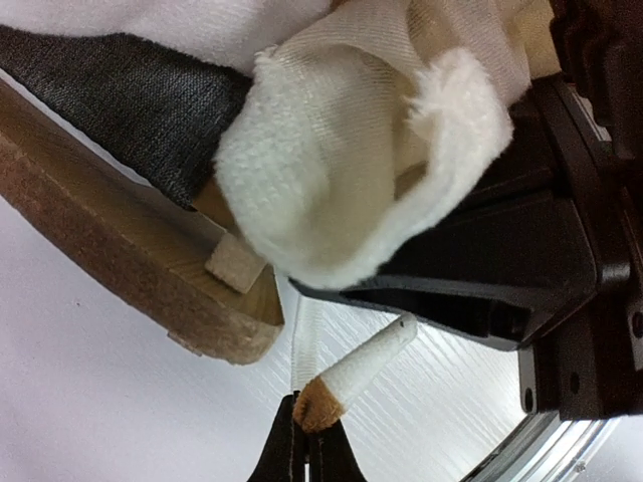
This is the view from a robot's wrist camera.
**Tell me the distance between the camera and the point at (x=567, y=448). Answer in cm. Reply in plain English.**
About 18.8 cm.

**From where this photo was taken, how far away is the point at (x=399, y=177) (cm)? Reply in plain English.**
Looks like 6.5 cm.

**What distance separates the point at (x=522, y=150) from the camera (cm)? Reply in plain English.**
Depth: 7.0 cm.

**distance camera the point at (x=527, y=426)
Answer in cm. Reply in plain English.**
I'd estimate 19.1 cm.

**So how far away from us is the point at (x=220, y=458) in this picture (cm)? Reply in plain English.**
Around 16.3 cm.

**Let me check the distance from the point at (x=522, y=150) to the point at (x=111, y=376). Answer in cm. Reply in plain English.**
The distance is about 20.5 cm.

